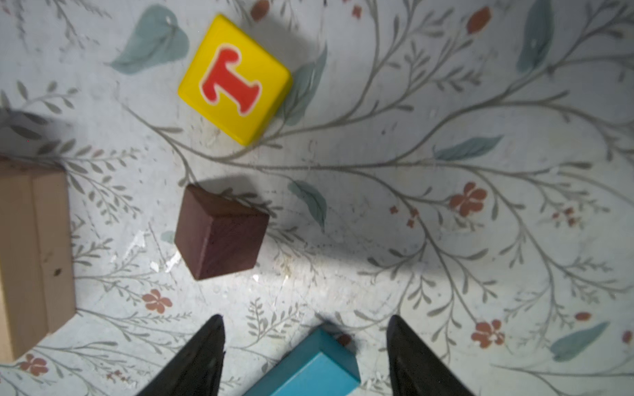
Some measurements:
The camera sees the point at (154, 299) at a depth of 11.8 cm.
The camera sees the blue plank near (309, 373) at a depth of 11.6 cm.
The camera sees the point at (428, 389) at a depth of 7.0 cm.
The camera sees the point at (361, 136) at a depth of 10.2 cm.
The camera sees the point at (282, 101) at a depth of 9.0 cm.
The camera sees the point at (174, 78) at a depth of 9.2 cm.
